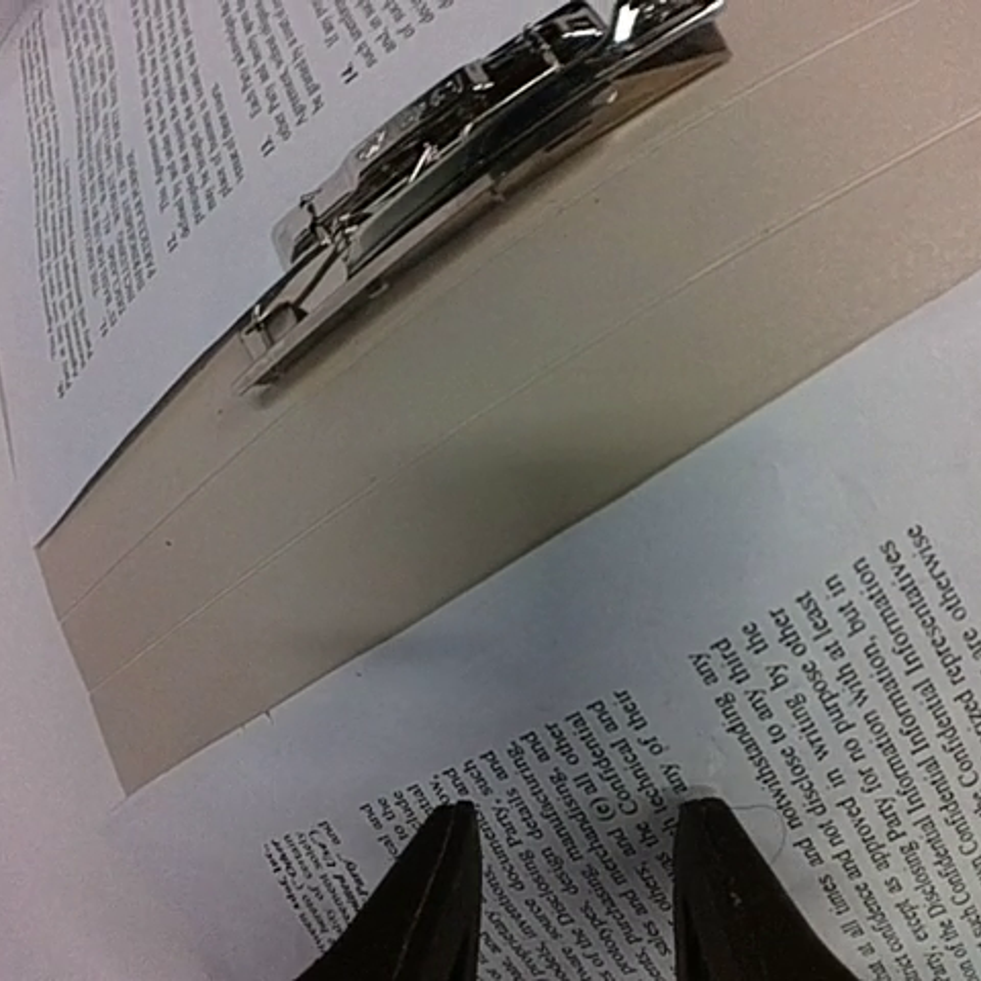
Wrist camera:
State the distance between the gripper fingertips and the clip near (577,76). Measure in meters. Roughly is fine.

0.11 metres

State the distance between the gripper fingertips and the sheet near (926,618). Measure in meters. Roughly is fine.

0.06 metres

